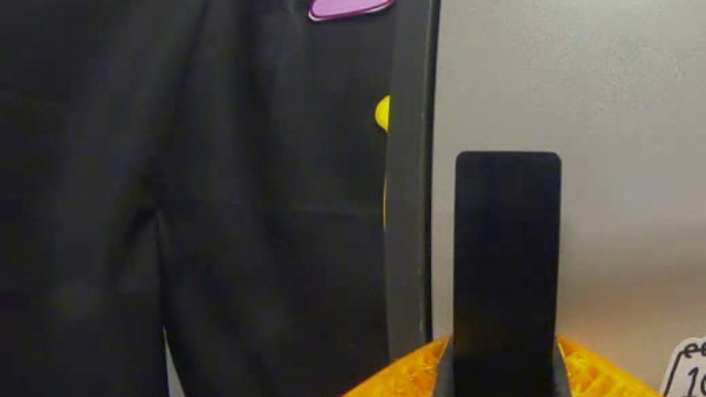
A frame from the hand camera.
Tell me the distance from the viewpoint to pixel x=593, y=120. Around 5.1 inches.
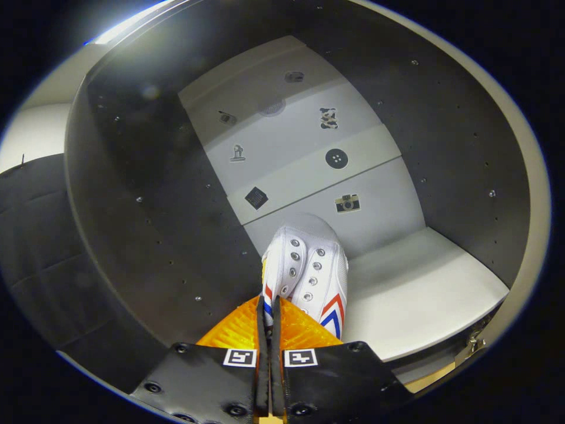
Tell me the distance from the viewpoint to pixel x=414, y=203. Around 11.8 inches.
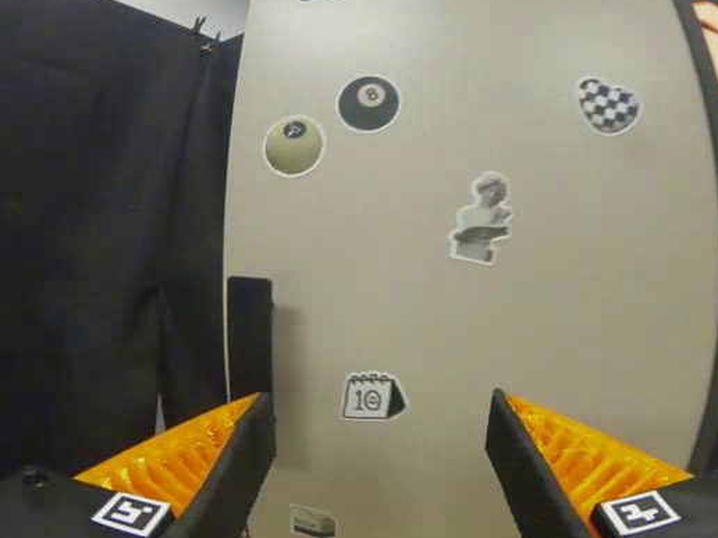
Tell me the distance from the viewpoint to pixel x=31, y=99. Around 25.4 inches.
